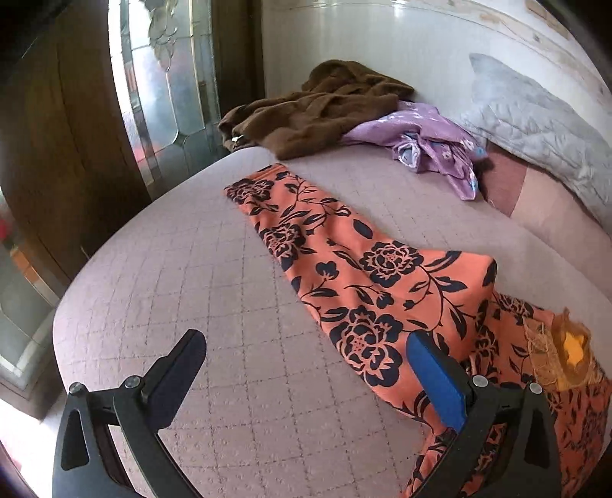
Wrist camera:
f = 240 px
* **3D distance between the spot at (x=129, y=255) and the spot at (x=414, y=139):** 53 cm
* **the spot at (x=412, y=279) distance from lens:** 22 cm
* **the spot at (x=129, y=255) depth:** 28 cm
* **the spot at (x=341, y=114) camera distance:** 43 cm
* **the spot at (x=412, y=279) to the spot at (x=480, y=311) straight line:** 8 cm
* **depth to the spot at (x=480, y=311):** 16 cm
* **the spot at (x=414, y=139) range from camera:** 37 cm
